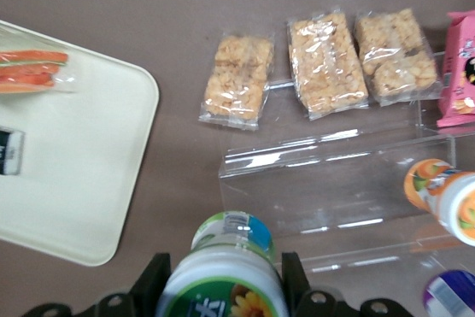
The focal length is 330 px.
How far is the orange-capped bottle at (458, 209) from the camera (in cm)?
25.9
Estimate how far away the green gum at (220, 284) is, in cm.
13.1
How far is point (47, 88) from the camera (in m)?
0.40
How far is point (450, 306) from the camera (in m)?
0.25
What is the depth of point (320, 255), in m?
0.43
